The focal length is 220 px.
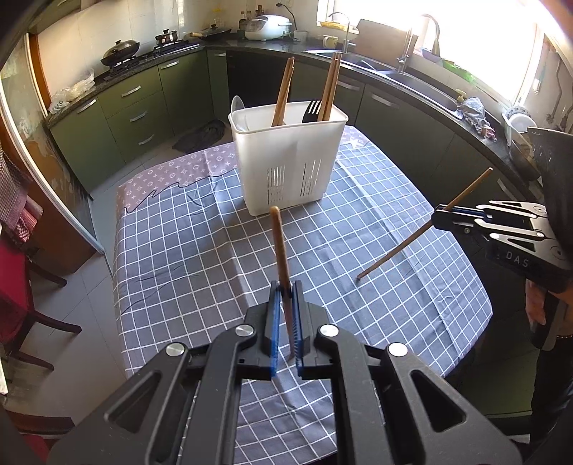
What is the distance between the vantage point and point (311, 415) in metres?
0.193

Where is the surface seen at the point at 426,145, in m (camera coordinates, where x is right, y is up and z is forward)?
(0.541, 0.338, 0.661)

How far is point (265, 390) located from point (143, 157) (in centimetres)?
184.6

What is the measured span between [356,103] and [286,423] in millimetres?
1021

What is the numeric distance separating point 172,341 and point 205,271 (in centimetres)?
10.9

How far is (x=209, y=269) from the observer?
0.961 ft

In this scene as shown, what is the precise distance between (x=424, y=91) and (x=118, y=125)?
1.906 meters

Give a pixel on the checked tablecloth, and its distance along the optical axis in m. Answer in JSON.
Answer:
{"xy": [201, 250], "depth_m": 0.308}

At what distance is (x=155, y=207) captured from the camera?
1.144 feet

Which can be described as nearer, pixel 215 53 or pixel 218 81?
pixel 215 53

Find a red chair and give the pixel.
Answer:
(18, 286)

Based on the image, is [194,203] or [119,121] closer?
[194,203]

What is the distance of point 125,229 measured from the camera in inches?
12.59

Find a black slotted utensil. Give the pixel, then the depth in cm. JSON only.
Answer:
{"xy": [312, 111], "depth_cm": 27.4}

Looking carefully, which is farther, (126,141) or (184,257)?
(126,141)

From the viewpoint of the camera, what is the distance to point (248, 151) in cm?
23.4

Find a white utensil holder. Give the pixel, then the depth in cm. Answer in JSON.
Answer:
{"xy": [288, 157], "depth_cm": 26.2}

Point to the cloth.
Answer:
[423, 240]

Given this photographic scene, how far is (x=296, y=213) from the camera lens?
0.353 m

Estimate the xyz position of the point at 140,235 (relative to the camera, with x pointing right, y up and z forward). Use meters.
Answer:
(-0.245, -0.001, 0.317)

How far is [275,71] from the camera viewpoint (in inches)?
37.07

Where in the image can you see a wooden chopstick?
(279,247)

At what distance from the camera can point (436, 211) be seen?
166mm
